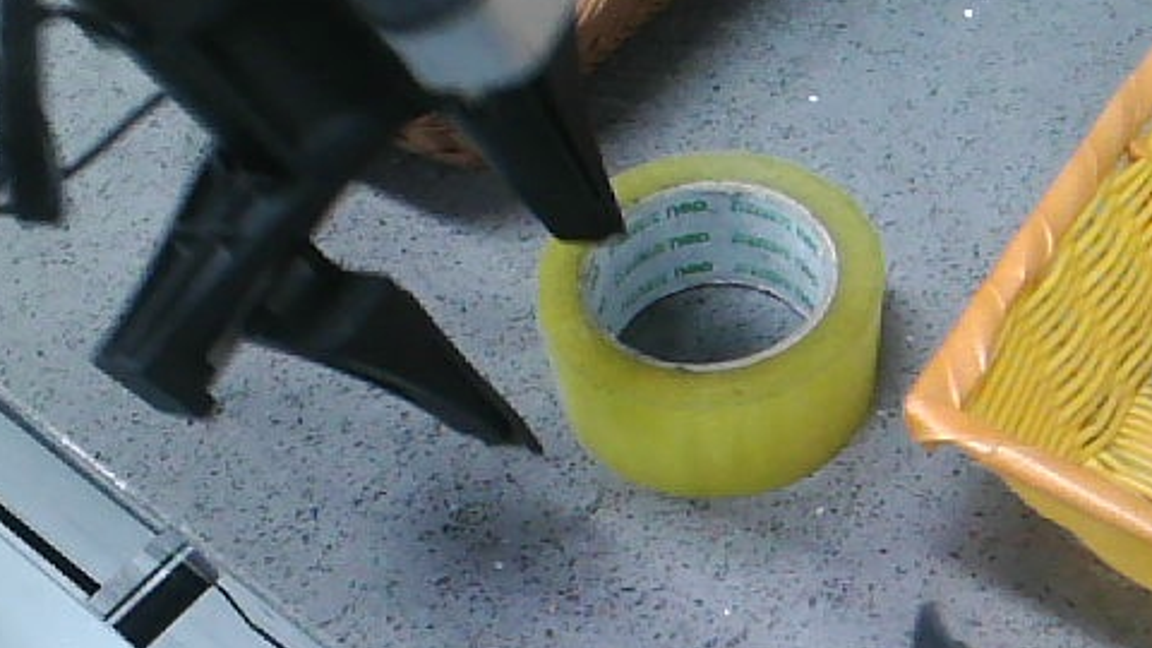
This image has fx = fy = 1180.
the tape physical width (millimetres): 103
